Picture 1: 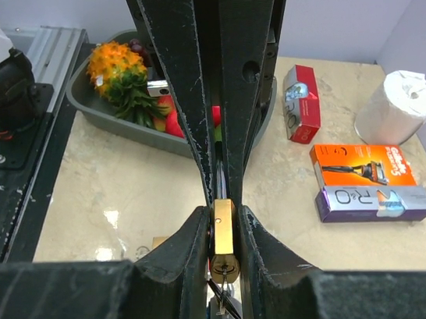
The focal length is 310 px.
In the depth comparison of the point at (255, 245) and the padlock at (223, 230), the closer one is the point at (255, 245).
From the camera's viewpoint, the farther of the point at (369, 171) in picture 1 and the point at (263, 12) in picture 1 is the point at (369, 171) in picture 1.
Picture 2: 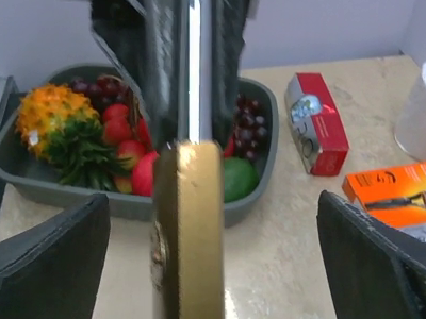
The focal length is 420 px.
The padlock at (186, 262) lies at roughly 8.2 centimeters from the camera.
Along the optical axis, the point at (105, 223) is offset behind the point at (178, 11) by 4.7 centimeters.
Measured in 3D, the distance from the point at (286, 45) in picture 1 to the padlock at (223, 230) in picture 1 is 73.8 centimeters.
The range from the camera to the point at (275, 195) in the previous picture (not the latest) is 51.9 centimeters.
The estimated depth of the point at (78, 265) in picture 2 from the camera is 11.6 centimeters.
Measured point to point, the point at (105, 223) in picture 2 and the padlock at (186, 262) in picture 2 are 7.1 centimeters apart.
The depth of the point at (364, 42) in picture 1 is 76.8 centimeters.
